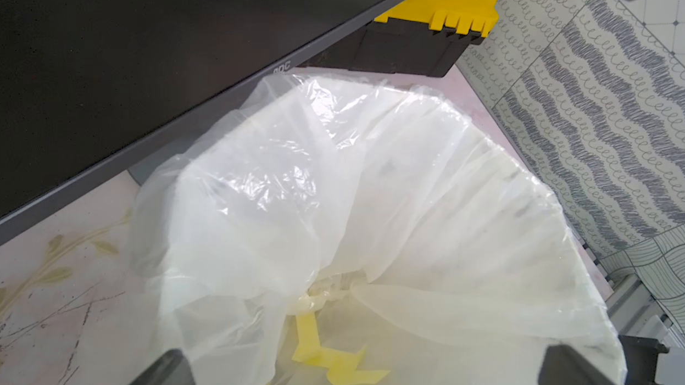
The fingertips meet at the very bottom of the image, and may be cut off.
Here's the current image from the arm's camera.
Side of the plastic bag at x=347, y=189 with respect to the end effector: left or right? Left, that's it.
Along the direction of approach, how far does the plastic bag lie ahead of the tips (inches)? Roughly 5.2 in ahead of the tips.
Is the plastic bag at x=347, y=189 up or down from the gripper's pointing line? Go down.
